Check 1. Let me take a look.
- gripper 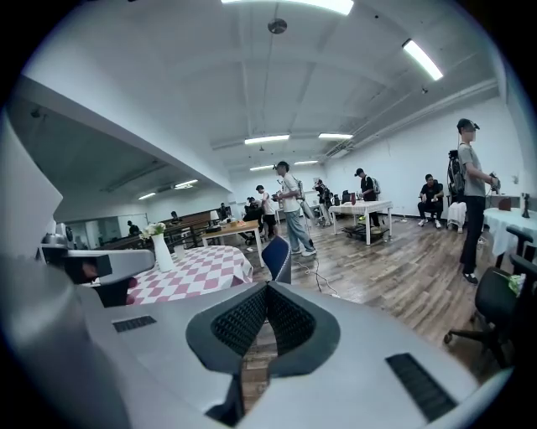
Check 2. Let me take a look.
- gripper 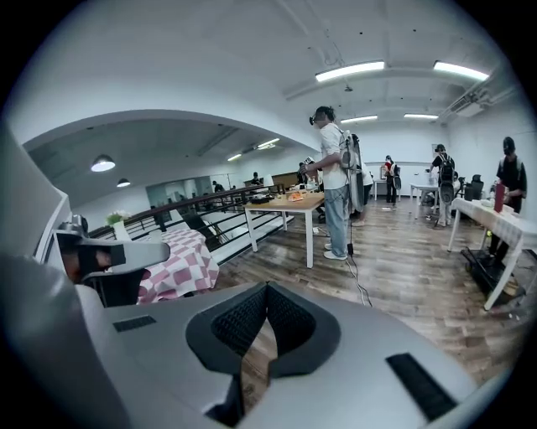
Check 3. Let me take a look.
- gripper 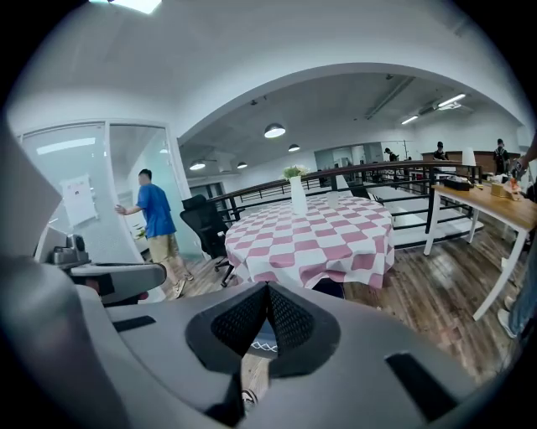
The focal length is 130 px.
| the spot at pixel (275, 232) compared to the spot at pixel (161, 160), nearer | The spot at pixel (275, 232) |
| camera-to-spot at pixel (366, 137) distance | 3.90 meters |
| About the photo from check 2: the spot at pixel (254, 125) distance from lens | 2.11 meters |
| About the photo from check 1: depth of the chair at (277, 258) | 0.78 meters |
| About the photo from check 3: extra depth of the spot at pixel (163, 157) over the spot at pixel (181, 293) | 0.27 meters |
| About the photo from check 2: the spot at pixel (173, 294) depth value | 0.42 meters |
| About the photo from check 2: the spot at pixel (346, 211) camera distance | 1.29 meters |
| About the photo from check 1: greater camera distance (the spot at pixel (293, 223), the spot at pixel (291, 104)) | The spot at pixel (291, 104) |
